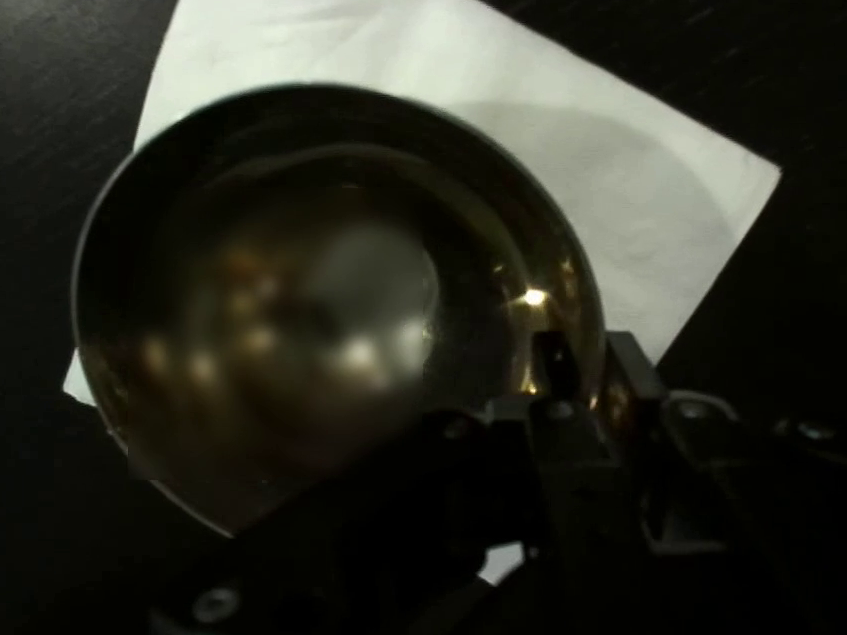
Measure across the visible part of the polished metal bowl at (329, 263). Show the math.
Real span ≈ 11.0 cm
Edge pixels: (84, 370), (547, 195)
Span in the image = √((547 - 84)² + (370 - 195)²) = 495 px
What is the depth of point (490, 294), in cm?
18.7
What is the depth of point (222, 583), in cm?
8.7
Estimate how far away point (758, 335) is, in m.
0.220
